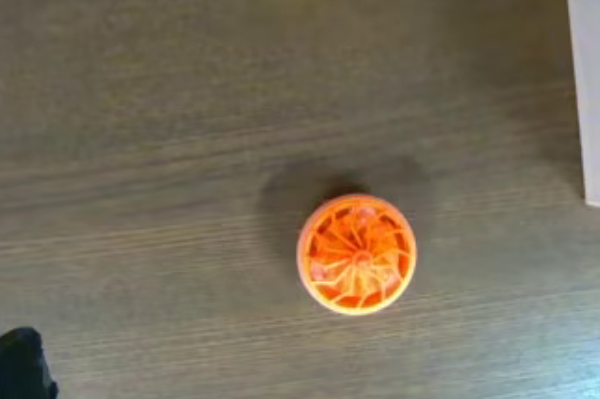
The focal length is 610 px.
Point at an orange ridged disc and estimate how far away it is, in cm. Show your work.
Location: (354, 254)
Endpoints: (356, 194), (356, 314)
Span in the image = 314 - 194 = 120 px
Real span ≈ 5.1 cm
Depth = focal length · real span / span in the image = 610 · 5.1 / 120 = 25.9 cm
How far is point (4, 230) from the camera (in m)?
0.268
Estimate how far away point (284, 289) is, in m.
0.281
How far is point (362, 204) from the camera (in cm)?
26.2
